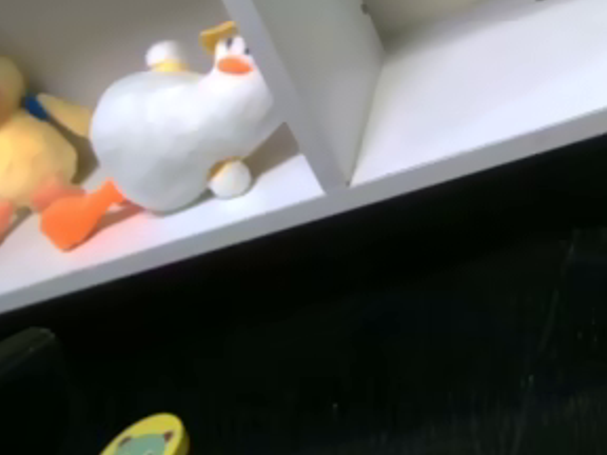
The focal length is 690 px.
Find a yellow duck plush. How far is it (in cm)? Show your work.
Pixel: (9, 148)
Endpoints: (3, 239), (17, 67)
Span in the image = √((17 − 3)² + (239 − 67)²) = 173 px
Actual span ≈ 11.7 cm
Depth = focal length × actual span / span in the image = 690 × 11.7 / 173 = 46.7 cm
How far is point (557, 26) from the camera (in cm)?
39.2
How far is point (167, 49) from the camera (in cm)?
38.4
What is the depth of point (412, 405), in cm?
32.2
